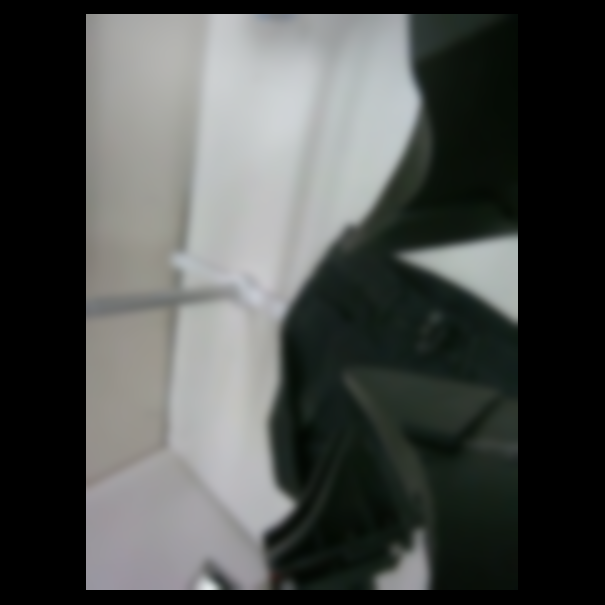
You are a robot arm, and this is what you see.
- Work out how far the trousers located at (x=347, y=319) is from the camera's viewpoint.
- 47.3 centimetres
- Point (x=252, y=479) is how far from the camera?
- 69.2 centimetres
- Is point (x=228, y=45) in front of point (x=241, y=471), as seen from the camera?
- Yes
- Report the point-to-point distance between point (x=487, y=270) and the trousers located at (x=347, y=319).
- 17.9 centimetres
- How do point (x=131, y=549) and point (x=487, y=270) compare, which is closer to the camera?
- Point (x=487, y=270)
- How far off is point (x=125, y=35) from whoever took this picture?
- 51.8 centimetres
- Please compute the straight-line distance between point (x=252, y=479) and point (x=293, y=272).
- 43.0 centimetres
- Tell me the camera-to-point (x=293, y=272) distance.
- 54.0 centimetres
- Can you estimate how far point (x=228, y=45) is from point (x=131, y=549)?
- 91.2 centimetres
